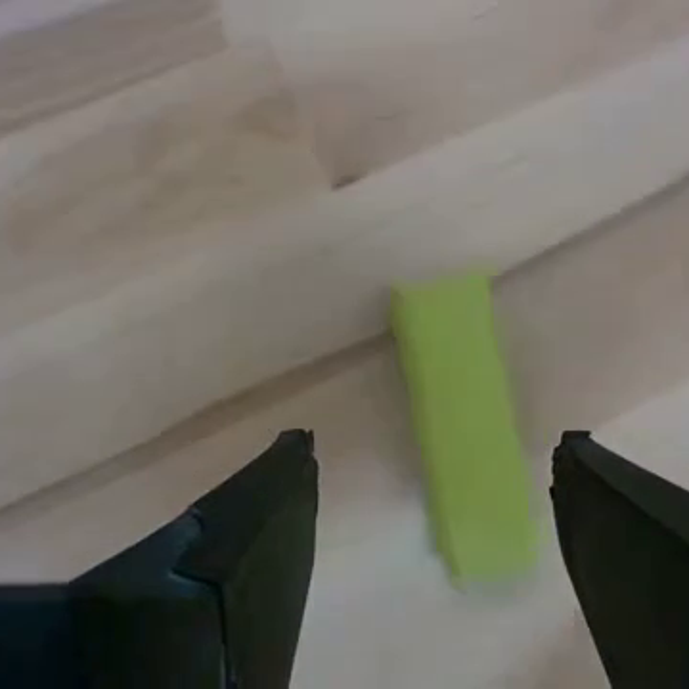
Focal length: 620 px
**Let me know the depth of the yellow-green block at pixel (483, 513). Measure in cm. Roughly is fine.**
Around 15 cm.

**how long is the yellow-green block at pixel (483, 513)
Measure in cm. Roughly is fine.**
8 cm, roughly.

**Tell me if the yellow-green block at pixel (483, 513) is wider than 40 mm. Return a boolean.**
false

